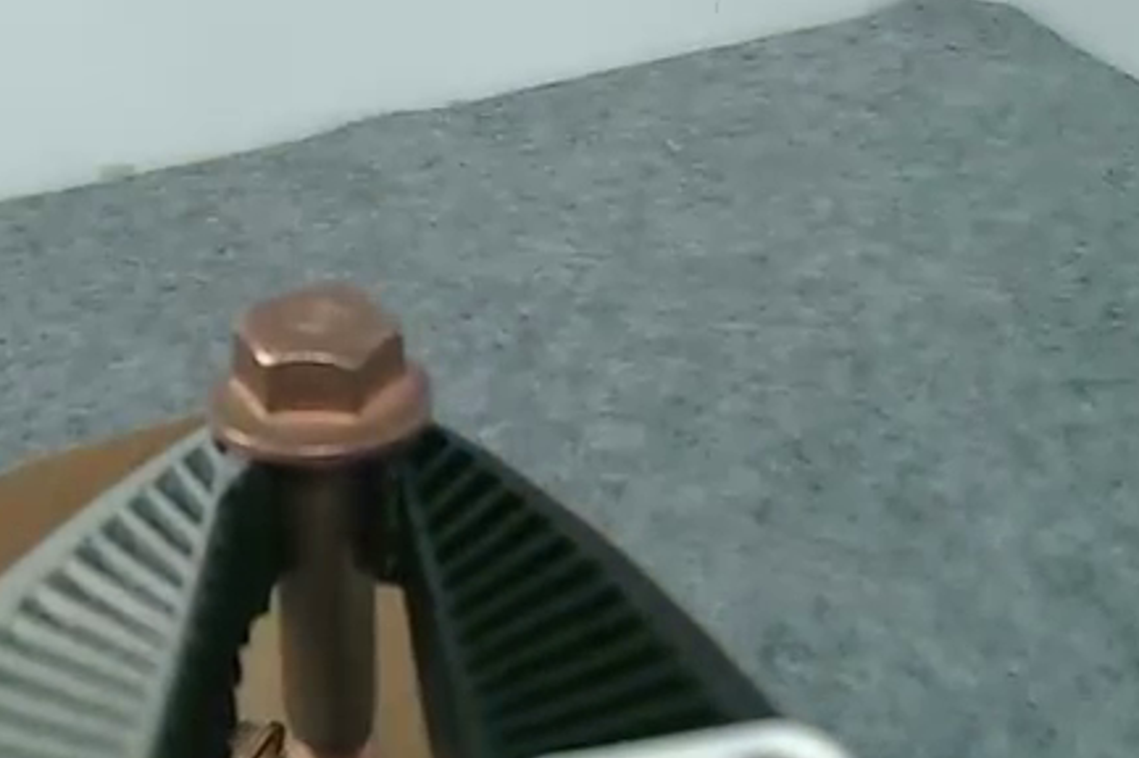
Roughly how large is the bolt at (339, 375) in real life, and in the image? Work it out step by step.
Real size ~ 1.8 cm
Endpoints: (227, 375), (424, 375)
Size in the image = 424 - 227 = 197 px
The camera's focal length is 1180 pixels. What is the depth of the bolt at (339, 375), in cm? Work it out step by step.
Distance = focal length * real size / size in the image = 1180 * 1.8 / 197 = 10.8 cm
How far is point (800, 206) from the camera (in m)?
0.437
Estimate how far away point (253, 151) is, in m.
0.436
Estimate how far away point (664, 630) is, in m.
0.083
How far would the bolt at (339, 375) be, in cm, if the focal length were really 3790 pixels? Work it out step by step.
Distance = focal length * real size / size in the image = 3790 * 1.8 / 197 = 34.6 cm
